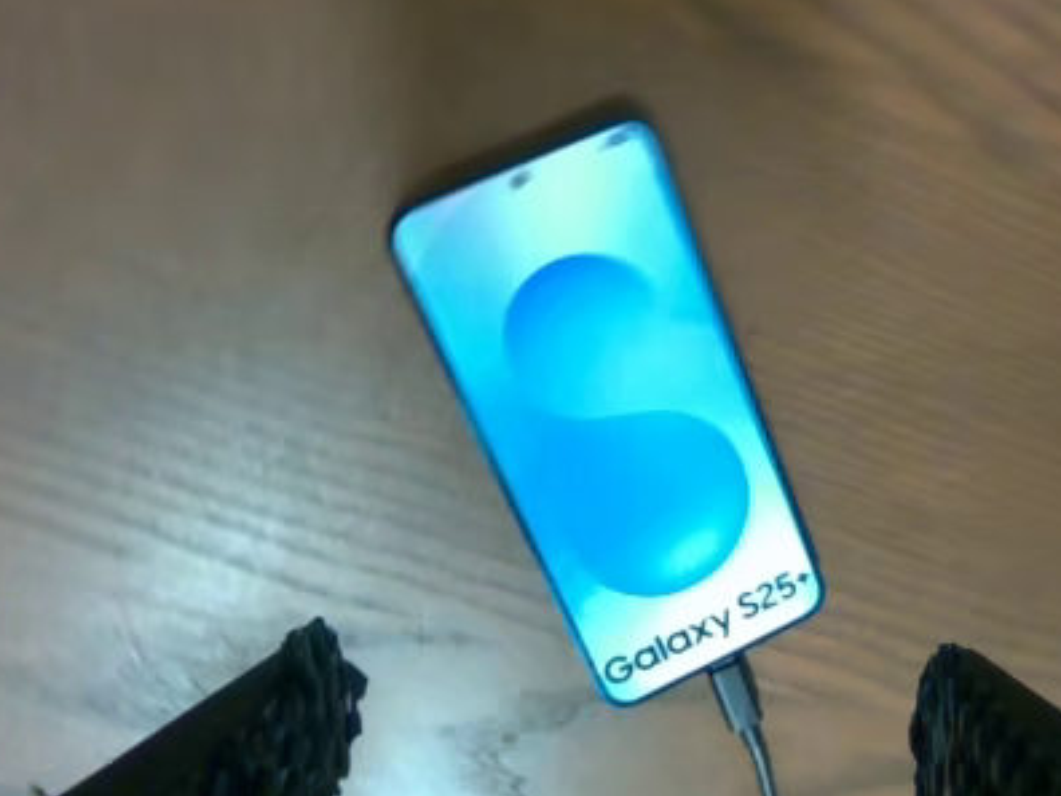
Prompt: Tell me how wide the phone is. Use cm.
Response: 7.4cm

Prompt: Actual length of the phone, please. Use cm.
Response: 15.9cm

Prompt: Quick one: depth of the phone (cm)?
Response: 22.7cm

